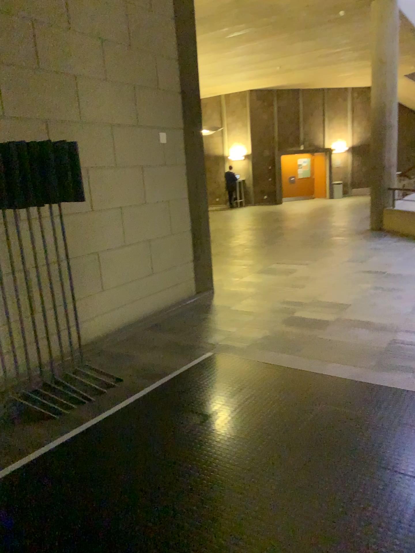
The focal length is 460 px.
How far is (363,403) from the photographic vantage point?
2879 millimetres

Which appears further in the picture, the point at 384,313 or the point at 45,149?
the point at 384,313

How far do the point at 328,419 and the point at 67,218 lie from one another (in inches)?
108

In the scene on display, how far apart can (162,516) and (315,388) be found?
1.52m

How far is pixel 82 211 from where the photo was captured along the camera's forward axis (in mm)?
4266

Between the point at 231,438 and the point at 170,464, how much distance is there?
389 millimetres

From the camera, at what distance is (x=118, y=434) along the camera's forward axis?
103 inches

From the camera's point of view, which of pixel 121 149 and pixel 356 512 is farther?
pixel 121 149

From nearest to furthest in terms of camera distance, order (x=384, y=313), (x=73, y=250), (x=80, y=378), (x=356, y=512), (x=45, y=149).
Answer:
(x=356, y=512), (x=45, y=149), (x=80, y=378), (x=73, y=250), (x=384, y=313)

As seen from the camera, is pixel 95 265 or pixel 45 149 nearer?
pixel 45 149

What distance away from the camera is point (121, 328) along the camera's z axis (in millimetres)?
4727

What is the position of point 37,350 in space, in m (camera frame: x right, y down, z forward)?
(-1.23, 0.58, 3.32)

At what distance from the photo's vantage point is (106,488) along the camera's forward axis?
7.05 ft

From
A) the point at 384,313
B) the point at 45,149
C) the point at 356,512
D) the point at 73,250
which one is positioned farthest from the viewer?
the point at 384,313

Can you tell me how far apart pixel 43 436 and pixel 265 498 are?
1487 millimetres

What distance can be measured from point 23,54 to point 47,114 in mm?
476

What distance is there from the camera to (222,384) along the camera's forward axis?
326 centimetres

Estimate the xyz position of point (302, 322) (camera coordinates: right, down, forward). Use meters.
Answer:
(0.96, 0.51, 4.56)

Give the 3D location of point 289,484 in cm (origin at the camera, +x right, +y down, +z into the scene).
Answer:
(39, 99, 213)

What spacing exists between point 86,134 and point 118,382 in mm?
2294

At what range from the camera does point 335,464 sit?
227 centimetres

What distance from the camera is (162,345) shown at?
4.21 metres

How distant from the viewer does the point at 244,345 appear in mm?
4066
